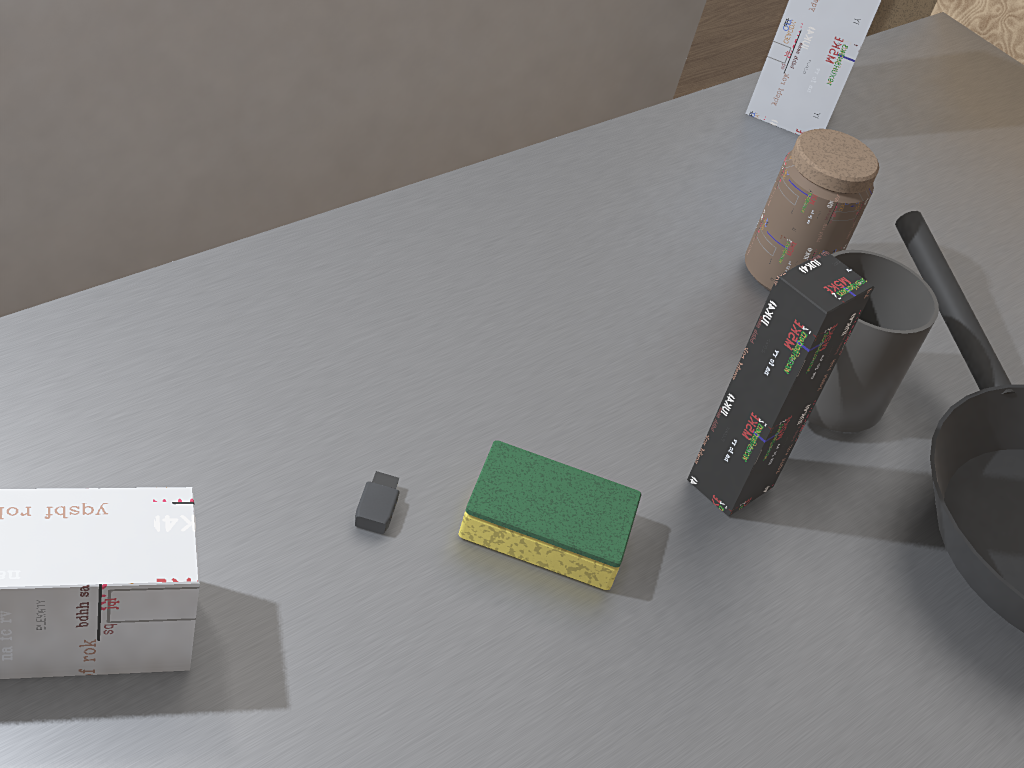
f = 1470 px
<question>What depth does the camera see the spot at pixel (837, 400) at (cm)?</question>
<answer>103.8</answer>
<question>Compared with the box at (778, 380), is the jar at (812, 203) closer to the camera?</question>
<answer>No.</answer>
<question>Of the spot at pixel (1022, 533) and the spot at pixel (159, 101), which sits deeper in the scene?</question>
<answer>spot at pixel (159, 101)</answer>
